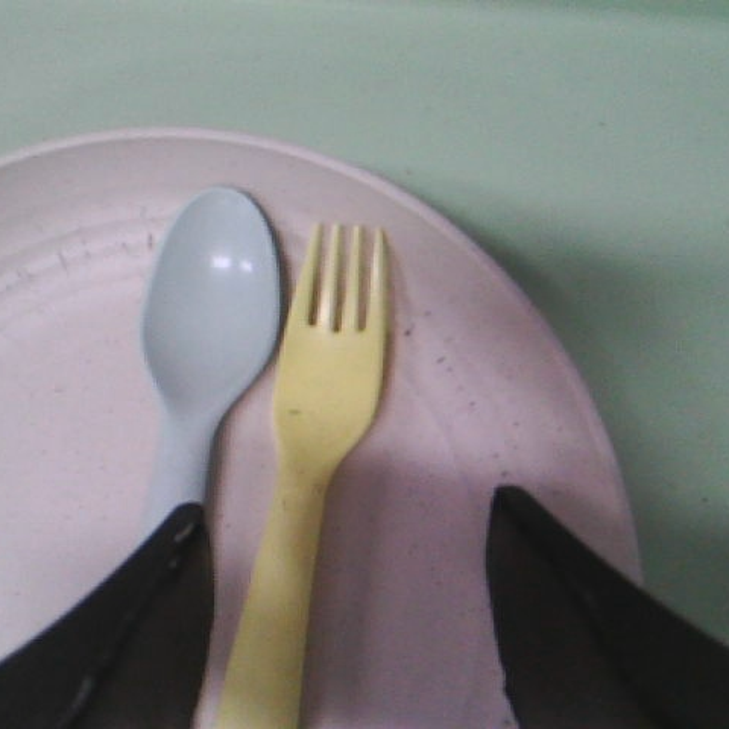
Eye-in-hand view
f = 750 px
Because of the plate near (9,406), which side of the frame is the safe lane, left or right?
right

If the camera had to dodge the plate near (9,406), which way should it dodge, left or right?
right

